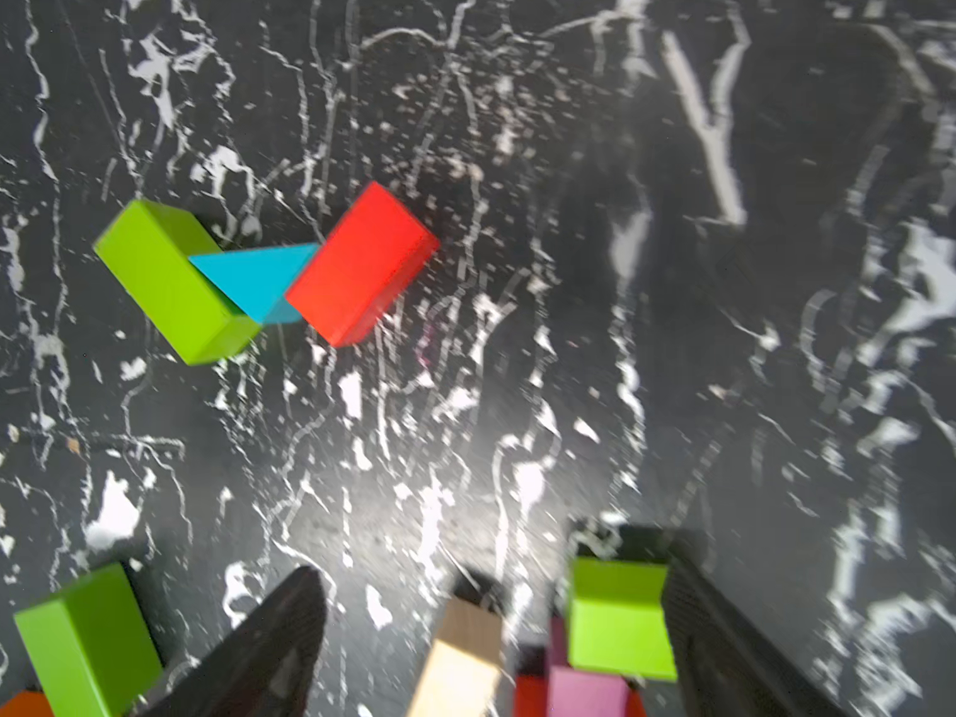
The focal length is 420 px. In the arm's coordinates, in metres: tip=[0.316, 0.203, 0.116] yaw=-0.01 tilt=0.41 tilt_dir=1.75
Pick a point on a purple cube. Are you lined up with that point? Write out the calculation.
Purple cube: at (583, 693)
Spot straight below the gripper: (528, 448)
Gap right in the picture ≈ 0.024 m
Gap up in the picture ≈ -0.088 m
Picture right, in the arm's axes = (cos(yaw), sin(yaw)) = (cos(-0.01), sin(-0.01)) = (1.000, -0.010)
Picture up, in the arm's axes = (-sin(yaw), cos(yaw)) = (0.010, 1.000)
Move = gap right × picture right + gap up × picture up = 0.024 × (1.000, -0.010) + (-0.088) × (0.010, 1.000) = (0.023, -0.088) m
New position = tip + move = (0.316, 0.203) + (0.023, -0.088) = (0.339, 0.115) m
Distance to move = √(0.023² + (-0.088)²) = 0.091 m
Lined up (within 0.02 m)? 0.091 ≥ 0.02, so no
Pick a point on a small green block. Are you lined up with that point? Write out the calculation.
Small green block: at (616, 615)
Spot straight below the gripper: (528, 448)
Gap right in the picture ≈ 0.037 m
Gap up in the picture ≈ -0.054 m
Picture right, in the arm's axes = (cos(yaw), sin(yaw)) = (cos(-0.01), sin(-0.01)) = (1.000, -0.010)
Picture up, in the arm's axes = (-sin(yaw), cos(yaw)) = (0.010, 1.000)
Move = gap right × picture right + gap up × picture up = 0.037 × (1.000, -0.010) + (-0.054) × (0.010, 1.000) = (0.036, -0.054) m
New position = tip + move = (0.316, 0.203) + (0.036, -0.054) = (0.352, 0.149) m
Distance to move = √(0.036² + (-0.054)²) = 0.065 m
Lined up (within 0.02 m)? 0.065 ≥ 0.02, so no
